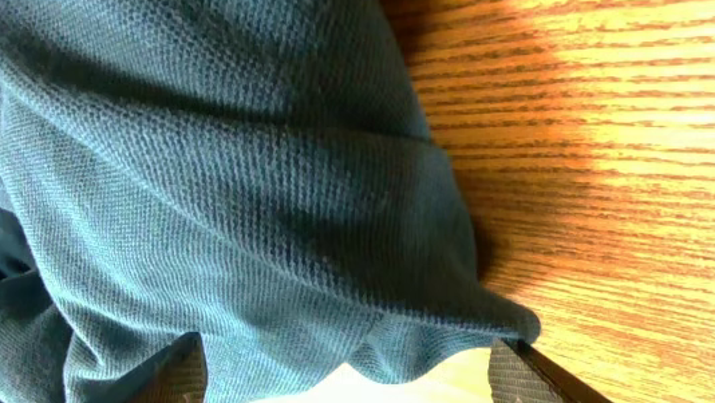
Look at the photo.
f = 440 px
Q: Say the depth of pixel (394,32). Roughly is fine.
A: 4 inches
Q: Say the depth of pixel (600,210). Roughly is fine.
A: 4 inches
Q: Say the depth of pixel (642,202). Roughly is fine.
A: 3 inches
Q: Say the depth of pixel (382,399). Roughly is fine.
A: 7 inches
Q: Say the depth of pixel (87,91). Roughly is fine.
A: 3 inches
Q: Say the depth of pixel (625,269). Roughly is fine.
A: 4 inches
